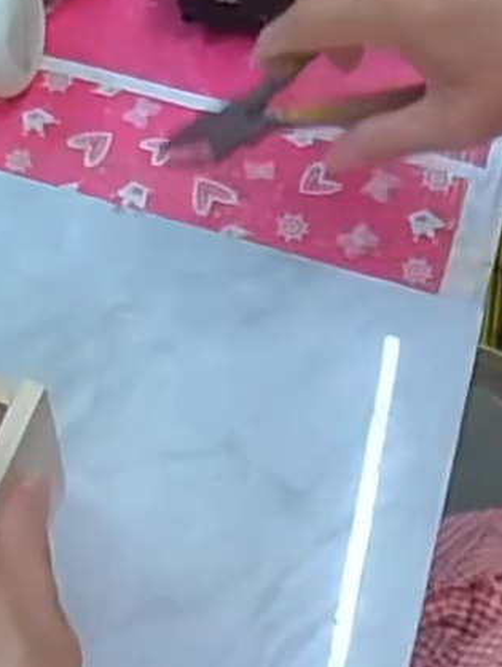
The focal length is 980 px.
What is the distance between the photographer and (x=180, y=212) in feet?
1.531

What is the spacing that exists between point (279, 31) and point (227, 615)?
9.35 inches

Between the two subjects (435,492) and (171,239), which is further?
(171,239)

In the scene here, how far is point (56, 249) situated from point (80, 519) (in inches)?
4.94

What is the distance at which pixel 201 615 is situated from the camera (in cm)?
36.2

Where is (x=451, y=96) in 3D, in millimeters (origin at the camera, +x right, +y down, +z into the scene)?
(76, -91, 382)

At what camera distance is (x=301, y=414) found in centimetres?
40.2

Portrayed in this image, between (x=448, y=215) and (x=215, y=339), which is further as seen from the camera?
(x=448, y=215)

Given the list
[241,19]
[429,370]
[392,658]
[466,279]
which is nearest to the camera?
[392,658]

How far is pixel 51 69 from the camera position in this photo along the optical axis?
506mm

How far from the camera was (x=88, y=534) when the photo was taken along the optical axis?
1.220 feet

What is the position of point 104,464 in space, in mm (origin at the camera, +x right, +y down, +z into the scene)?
(-59, 52, 387)

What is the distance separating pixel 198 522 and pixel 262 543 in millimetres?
26

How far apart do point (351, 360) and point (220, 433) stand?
0.064 m

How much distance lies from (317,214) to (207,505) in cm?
15.9

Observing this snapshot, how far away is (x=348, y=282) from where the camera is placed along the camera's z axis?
0.433 m

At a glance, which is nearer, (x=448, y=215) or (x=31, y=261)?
(x=31, y=261)

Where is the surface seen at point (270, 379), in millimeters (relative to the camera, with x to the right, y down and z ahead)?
(8, 19, 408)

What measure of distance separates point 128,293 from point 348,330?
9.6cm

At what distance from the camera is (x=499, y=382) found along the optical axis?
2.639ft

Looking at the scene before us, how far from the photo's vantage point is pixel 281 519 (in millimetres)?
383

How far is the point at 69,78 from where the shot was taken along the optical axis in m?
0.505

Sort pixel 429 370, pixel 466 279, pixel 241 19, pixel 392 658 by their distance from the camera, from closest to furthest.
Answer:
pixel 392 658 → pixel 429 370 → pixel 466 279 → pixel 241 19
